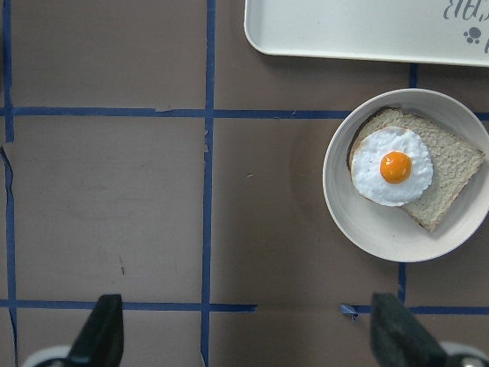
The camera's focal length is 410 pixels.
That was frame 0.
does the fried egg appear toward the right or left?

right

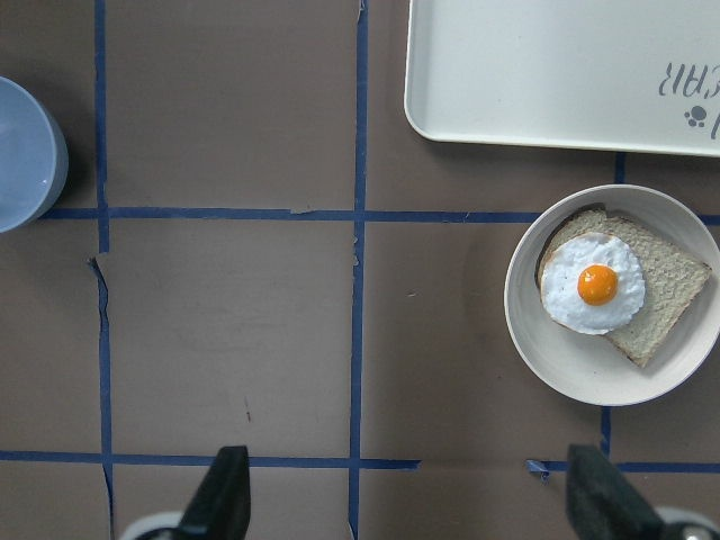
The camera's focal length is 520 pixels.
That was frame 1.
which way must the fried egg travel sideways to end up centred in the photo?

left

